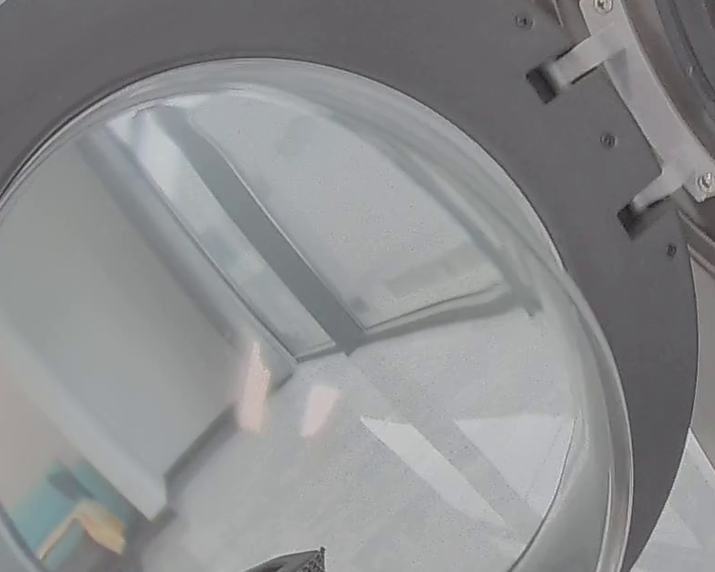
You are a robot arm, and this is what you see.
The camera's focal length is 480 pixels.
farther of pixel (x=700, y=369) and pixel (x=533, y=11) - pixel (x=700, y=369)
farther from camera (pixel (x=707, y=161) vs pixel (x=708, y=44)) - pixel (x=707, y=161)
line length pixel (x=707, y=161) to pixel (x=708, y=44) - 64 mm
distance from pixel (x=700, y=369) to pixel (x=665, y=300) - 145 mm
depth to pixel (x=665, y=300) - 197 mm
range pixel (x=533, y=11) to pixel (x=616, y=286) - 133 mm
